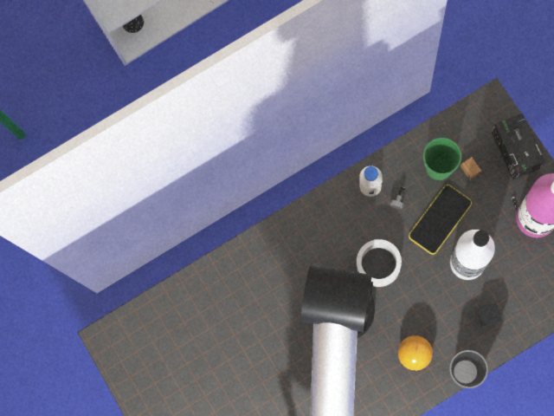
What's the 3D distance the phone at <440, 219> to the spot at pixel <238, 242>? 1.5 ft
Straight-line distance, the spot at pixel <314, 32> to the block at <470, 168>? 1.6 ft
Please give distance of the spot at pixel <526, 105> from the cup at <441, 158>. 2.8 ft
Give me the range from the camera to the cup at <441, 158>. 8.5 ft
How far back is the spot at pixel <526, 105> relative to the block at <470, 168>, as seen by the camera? 2.6 ft
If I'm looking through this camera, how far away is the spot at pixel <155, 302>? 8.4 ft
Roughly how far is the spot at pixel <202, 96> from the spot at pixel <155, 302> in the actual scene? 1.6 ft
